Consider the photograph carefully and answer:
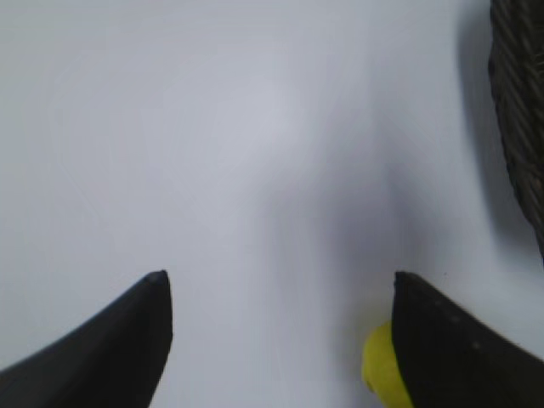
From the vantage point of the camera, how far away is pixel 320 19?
311 mm

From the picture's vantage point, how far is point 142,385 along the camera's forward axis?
0.324 feet

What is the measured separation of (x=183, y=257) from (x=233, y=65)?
162mm

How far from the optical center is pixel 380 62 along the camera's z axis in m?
0.31

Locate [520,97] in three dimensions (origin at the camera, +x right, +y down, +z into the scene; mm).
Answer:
(131, -50, 224)

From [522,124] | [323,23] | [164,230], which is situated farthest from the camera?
[164,230]

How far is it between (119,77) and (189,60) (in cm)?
6.1

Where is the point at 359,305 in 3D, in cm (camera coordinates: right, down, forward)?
(6.7, 9.0, 33.0)

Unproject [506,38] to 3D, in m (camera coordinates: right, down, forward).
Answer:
(0.121, -0.080, 0.220)

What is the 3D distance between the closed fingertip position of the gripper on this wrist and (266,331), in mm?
239

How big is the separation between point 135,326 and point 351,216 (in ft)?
0.81

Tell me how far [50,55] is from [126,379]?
338 mm

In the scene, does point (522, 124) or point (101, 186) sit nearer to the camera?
point (522, 124)

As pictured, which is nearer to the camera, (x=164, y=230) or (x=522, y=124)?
(x=522, y=124)

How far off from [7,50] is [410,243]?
36.7 cm

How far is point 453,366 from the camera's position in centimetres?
8.3

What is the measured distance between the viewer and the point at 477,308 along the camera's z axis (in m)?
0.32

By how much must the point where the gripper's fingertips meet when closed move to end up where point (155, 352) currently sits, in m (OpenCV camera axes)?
(-0.032, 0.008, -0.013)

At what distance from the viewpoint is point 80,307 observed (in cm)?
36.9

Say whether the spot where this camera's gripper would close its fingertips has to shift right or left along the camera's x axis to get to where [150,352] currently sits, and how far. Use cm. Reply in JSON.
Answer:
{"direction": "left", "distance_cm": 3.3}

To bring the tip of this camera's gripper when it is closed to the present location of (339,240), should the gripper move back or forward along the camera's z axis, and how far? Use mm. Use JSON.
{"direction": "forward", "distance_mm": 206}

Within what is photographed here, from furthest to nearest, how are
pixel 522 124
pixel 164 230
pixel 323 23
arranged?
pixel 164 230
pixel 323 23
pixel 522 124

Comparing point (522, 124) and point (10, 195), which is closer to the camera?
point (522, 124)

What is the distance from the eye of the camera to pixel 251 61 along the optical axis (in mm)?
323

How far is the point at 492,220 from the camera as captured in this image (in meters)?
0.31

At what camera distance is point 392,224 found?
1.046 ft
